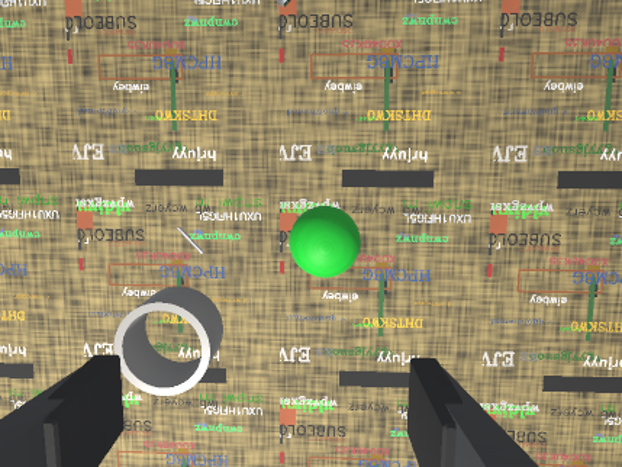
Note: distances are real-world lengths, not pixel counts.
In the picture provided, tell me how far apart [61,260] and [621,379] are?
1.964 feet

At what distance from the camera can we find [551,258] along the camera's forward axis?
386 millimetres

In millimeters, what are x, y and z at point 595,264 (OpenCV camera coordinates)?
(287, 29, 386)

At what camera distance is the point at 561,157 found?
36.7cm

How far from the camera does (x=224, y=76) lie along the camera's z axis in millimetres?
361

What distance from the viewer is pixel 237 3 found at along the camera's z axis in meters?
0.348

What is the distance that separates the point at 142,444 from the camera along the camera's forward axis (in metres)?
0.435

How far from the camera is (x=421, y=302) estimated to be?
39.7 centimetres

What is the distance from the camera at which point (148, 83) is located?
364 millimetres

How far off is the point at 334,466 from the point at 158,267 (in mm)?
288

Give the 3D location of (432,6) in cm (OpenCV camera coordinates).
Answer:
(11.7, -21.9, 34.4)

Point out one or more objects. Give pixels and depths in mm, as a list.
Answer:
- ball [325,241]: 321 mm

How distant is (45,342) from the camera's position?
0.417 m
